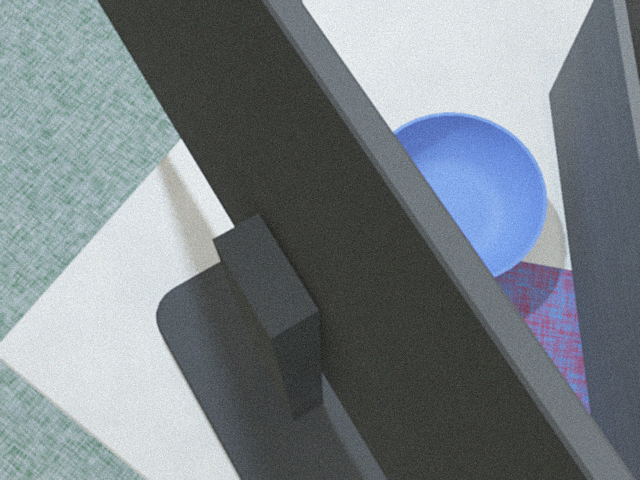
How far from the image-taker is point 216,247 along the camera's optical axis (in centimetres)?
40.9

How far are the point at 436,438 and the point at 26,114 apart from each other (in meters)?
1.330

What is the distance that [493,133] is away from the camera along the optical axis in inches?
27.55

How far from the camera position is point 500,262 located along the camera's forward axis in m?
0.671

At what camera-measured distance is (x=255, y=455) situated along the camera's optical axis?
2.100 ft

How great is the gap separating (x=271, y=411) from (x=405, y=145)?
0.235 meters

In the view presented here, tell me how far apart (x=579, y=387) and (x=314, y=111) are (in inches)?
20.01

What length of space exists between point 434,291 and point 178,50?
0.735 feet

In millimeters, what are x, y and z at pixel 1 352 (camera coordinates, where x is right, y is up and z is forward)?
(-246, -87, 680)

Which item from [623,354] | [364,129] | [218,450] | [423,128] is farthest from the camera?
[423,128]

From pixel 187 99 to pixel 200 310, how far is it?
26.0 cm

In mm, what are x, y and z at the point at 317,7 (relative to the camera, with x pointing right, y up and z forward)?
(-2, 206, 780)

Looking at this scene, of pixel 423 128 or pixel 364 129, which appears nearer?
pixel 364 129

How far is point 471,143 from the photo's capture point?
2.334ft

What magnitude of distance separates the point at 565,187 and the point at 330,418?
10.32 inches

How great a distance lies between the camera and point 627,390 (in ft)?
1.886

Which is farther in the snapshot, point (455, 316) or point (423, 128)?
point (423, 128)

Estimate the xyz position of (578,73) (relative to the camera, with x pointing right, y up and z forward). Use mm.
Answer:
(193, 125, 659)

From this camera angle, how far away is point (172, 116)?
1.892ft

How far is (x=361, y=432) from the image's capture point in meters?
0.523

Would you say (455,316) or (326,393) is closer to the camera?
(455,316)

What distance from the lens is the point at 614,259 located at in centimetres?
59.2

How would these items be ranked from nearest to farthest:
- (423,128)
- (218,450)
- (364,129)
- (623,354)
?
1. (364,129)
2. (623,354)
3. (218,450)
4. (423,128)
